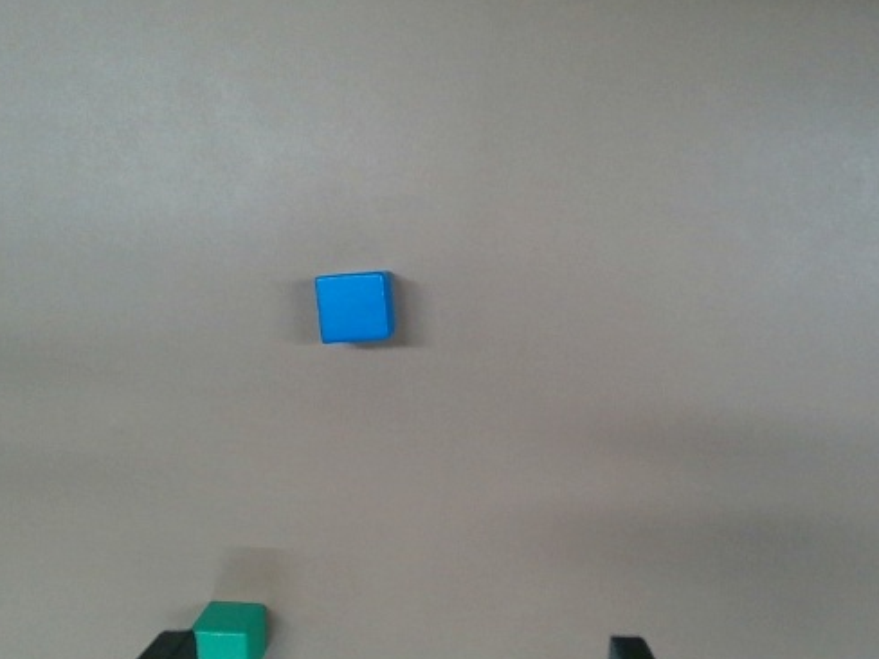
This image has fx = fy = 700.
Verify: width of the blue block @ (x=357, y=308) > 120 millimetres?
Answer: no
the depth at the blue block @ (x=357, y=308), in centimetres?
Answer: Somewhere near 50.7 centimetres.
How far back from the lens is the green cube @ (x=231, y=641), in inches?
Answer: Maybe 22.4 inches.
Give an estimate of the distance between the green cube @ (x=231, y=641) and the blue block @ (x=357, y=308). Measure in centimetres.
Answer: Approximately 29.4 centimetres.
